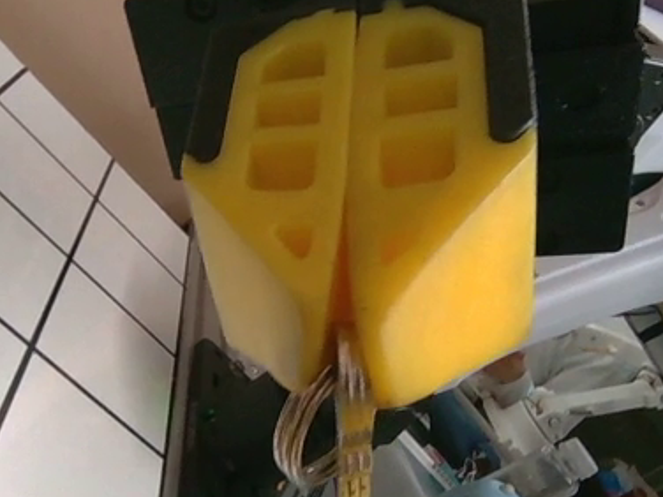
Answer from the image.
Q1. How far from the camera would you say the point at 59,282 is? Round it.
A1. ~40 cm

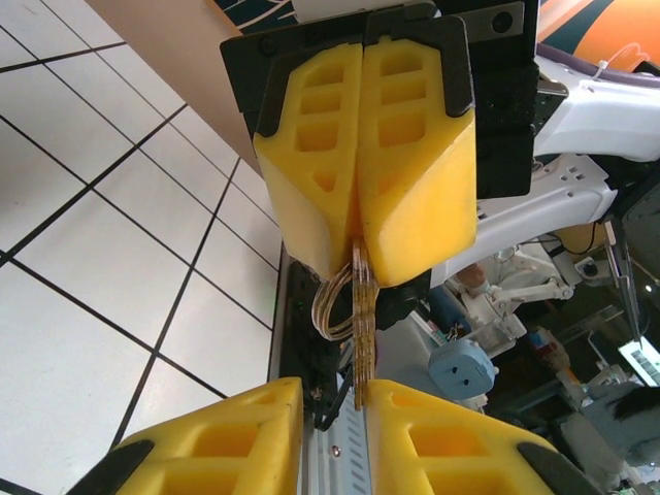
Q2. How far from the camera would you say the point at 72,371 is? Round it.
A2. ~22 cm

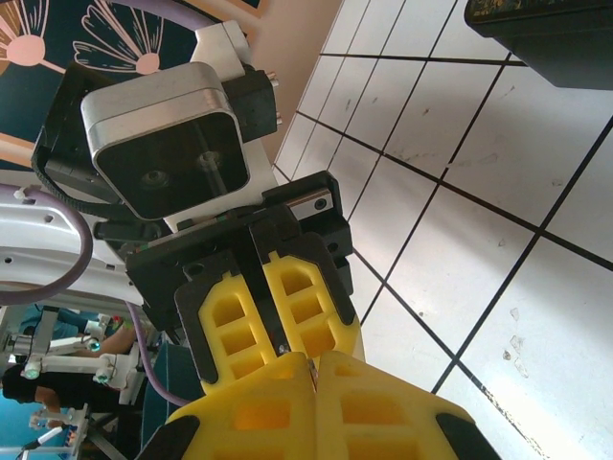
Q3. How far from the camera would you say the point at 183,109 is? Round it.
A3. ~11 cm

